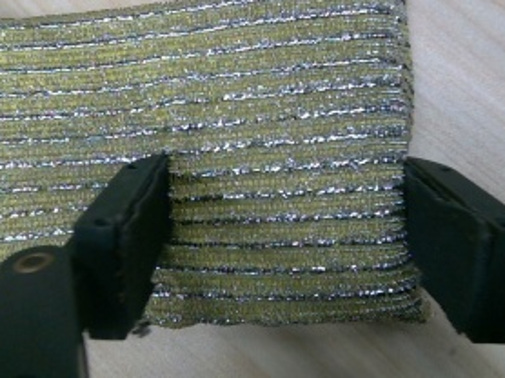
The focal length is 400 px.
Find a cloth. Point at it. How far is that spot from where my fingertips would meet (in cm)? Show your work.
Where the fingertips would meet: pixel (279, 190), depth ≈ 11.2 cm
Cloth: pixel (249, 82), depth ≈ 9.5 cm
Ahead = object depth − fingertip depth = 9.5 − 11.2 = -1.7 cm
Right of the fingertips ≈ -0.8 cm
Down from the fingertips ≈ -2.7 cm
Straight-line distance = √(ahead² + right² + down²) = √((-1.7)² + (-0.8)² + (-2.7)²) = 3.3 cm
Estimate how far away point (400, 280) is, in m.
0.087
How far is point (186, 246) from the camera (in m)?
0.093
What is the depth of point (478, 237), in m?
0.064
